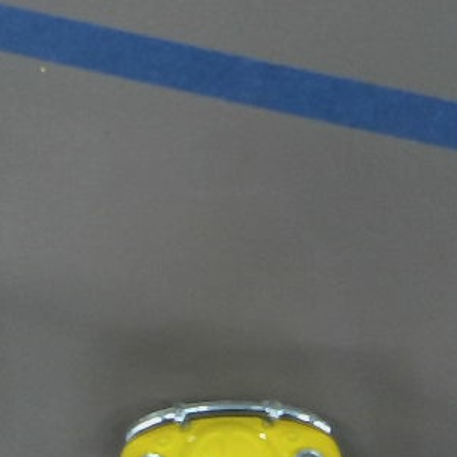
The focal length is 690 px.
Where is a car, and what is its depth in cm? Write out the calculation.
Position in the image: (226, 450)
Edges: (123, 451), (339, 451)
Apparent size = 339 - 123 = 216 px
Physical size: about 4.6 cm
Depth = focal length * physical size / apparent size = 690 * 4.6 / 216 = 14.7 cm
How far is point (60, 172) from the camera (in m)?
0.154
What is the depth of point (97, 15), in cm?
15.1
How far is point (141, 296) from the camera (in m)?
0.155
